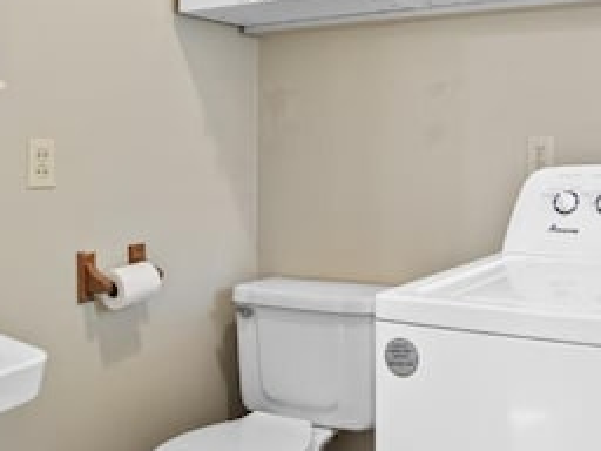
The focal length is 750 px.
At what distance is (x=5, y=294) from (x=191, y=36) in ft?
2.91

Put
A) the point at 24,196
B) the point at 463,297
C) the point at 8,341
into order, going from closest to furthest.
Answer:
the point at 463,297 → the point at 8,341 → the point at 24,196

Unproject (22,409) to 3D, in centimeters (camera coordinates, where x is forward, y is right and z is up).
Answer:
(202, -65, -43)

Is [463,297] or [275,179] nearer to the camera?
[463,297]

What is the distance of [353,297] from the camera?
2120 mm

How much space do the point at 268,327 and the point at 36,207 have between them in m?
0.71

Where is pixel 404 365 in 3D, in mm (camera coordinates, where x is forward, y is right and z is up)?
(1331, 189, -241)

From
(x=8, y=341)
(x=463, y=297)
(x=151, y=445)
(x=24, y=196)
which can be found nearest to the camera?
(x=463, y=297)

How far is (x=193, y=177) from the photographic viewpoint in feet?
7.75

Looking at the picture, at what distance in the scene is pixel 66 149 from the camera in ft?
6.69

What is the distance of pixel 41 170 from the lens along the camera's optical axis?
1.99m

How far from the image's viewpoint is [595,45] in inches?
71.7

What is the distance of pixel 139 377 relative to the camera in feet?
7.50

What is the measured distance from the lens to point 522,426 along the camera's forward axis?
1.21 metres

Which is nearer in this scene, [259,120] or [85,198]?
[85,198]

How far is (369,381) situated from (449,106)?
31.3 inches

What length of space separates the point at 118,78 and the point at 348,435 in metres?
1.27

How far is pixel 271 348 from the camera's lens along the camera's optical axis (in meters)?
2.28

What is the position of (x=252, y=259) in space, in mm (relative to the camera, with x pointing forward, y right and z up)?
(2591, -145, -105)

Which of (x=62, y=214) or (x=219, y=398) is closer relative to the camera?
(x=62, y=214)

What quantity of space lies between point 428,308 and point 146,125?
3.97 ft

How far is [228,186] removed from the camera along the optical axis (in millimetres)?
2480

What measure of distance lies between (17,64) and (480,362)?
1.33 metres
